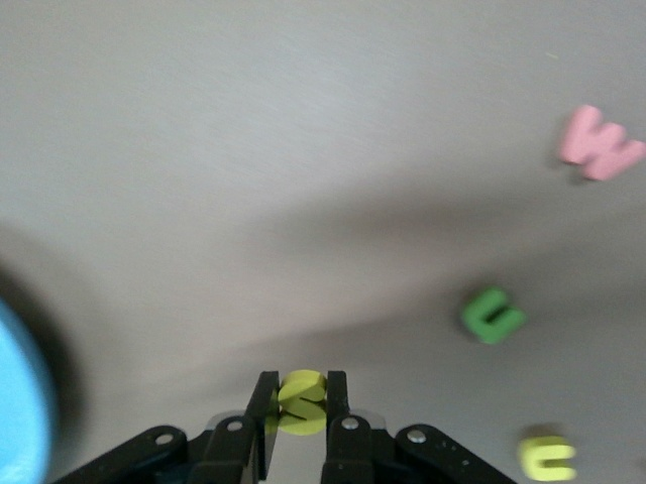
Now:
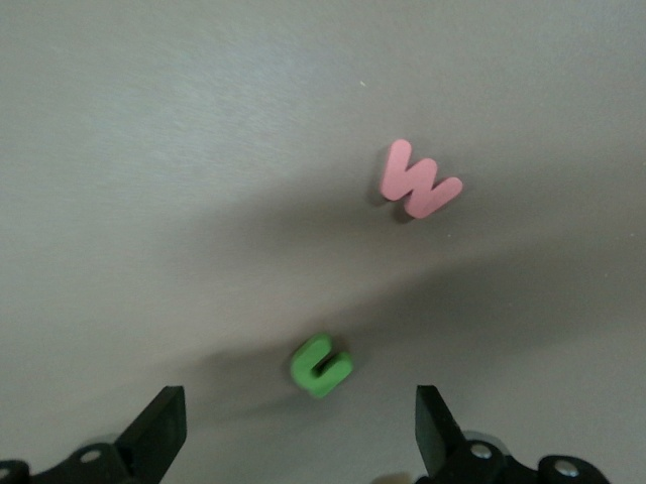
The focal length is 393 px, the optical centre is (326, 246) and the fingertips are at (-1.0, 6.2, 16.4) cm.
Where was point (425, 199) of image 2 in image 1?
[611, 162]
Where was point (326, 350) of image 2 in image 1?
[500, 300]
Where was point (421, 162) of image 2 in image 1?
[607, 127]
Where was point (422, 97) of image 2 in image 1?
[611, 63]
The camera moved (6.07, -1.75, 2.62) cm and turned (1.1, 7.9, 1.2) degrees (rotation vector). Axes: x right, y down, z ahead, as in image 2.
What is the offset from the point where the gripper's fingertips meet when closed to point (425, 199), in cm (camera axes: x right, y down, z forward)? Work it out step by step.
Match in image 1: (611, 162)
Lens distortion: small
Corrected for the turn = (611, 162) rotated by (-1.1, -7.9, -1.2) degrees = (533, 172)
Shift in x = 533 - 425 = 108 px
Pixels from centre = 533 - 326 = 207 px
Depth = (focal length · move right - pixels from centre · move ahead) / shift = (393 · 6.07 - 207 · 2.62) / 108 = (2385.51 - 542.34) / 108 = 1843.17 / 108 = 17.1 cm
Right of the camera = (x - centre x) · depth / focal length = (425 - 326) · 17.1 / 393 = 4.3 cm
Down from the camera = (y - centre y) · depth / focal length = (199 - 246) · 17.1 / 393 = -2.0 cm
From the fingertips = (right, down, depth) - fingertips = (4.3, -2.0, 17.1) - (-1.0, 6.2, 16.4) = (5.3, -8.2, 0.7) cm
Would the fingertips close on that exact spot? no
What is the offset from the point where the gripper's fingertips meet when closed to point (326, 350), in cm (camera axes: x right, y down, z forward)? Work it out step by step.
Match in image 1: (500, 300)
Lens distortion: small
Corrected for the turn = (500, 300) rotated by (-1.1, -7.9, -1.2) degrees = (440, 302)
Shift in x = 440 - 326 = 114 px
Pixels from centre = 440 - 326 = 114 px
Depth = (focal length · move right - pixels from centre · move ahead) / shift = (393 · 6.07 - 114 · 2.62) / 114 = (2385.51 - 298.68) / 114 = 2086.83 / 114 = 18.3 cm
Right of the camera = (x - centre x) · depth / focal length = (326 - 326) · 18.3 / 393 = 0.0 cm
Down from the camera = (y - centre y) · depth / focal length = (350 - 246) · 18.3 / 393 = 4.8 cm
From the fingertips = (right, down, depth) - fingertips = (0.0, 4.8, 18.3) - (-1.0, 6.2, 16.4) = (1.0, -1.4, 1.9) cm
Would the fingertips close on that exact spot? no
